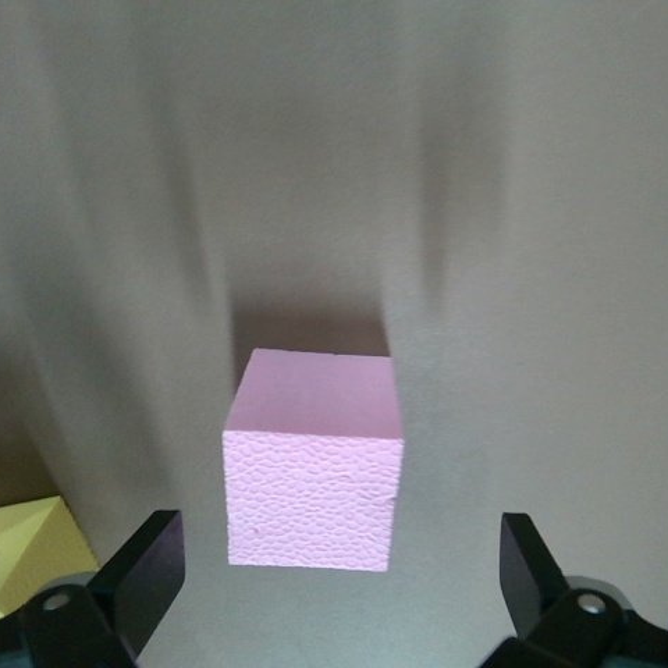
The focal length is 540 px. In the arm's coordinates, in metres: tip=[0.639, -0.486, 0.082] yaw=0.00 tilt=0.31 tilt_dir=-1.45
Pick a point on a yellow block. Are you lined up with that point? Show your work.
Yellow block: at (32, 543)
Spot straight below the gripper: (343, 488)
Gap right in the picture ≈ -0.140 m
Gap up in the picture ≈ -0.050 m
Picture right, in the arm's axes = (cos(yaw), sin(yaw)) = (cos(0.00), sin(0.00)) = (1.000, 0.000)
Picture up, in the arm's axes = (-sin(yaw), cos(yaw)) = (0.000, 1.000)
Move = gap right · picture right + gap up · picture up = -0.140 · (1.000, 0.000) + (-0.050) · (0.000, 1.000) = (-0.140, -0.050) m
Goal = tip + move = (0.639, -0.486) + (-0.140, -0.050) = (0.499, -0.536) m
Length of the move = √((-0.140)² + (-0.050)²) = 0.149 m
Lined up (within 0.02 m)? 0.149 ≥ 0.02, so no
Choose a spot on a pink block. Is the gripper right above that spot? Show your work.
Pink block: at (313, 427)
Spot straight below the gripper: (343, 488)
Gap right in the picture ≈ -0.009 m
Gap up in the picture ≈ 0.023 m
Picture right, in the arm's axes = (cos(yaw), sin(yaw)) = (cos(0.00), sin(0.00)) = (1.000, 0.000)
Picture up, in the arm's axes = (-sin(yaw), cos(yaw)) = (0.000, 1.000)
Move = gap right · picture right + gap up · picture up = -0.009 · (1.000, 0.000) + 0.023 · (0.000, 1.000) = (-0.009, 0.023) m
Goal = tip + move = (0.639, -0.486) + (-0.009, 0.023) = (0.630, -0.463) m
Length of the move = √((-0.009)² + 0.023²) = 0.025 m
Lined up (within 0.02 m)? 0.025 ≥ 0.02, so no
